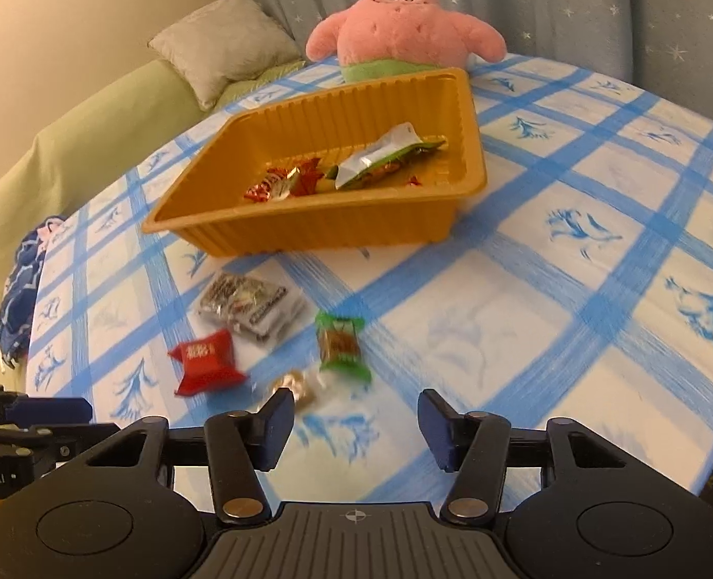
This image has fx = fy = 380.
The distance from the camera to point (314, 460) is 0.192 m.
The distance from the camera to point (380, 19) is 0.367 m.
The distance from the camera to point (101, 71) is 1.102 m.
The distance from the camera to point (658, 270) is 0.205 m.
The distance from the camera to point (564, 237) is 0.246 m.
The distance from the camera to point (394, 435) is 0.191 m.
